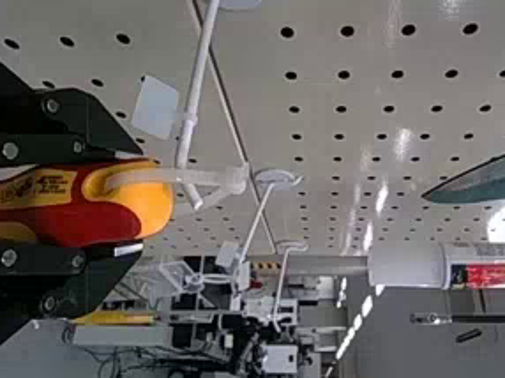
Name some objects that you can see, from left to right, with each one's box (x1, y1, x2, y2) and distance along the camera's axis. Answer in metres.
white pegboard hook: [238, 170, 302, 265]; 0.320 m
white pegboard hook: [270, 240, 309, 332]; 0.479 m

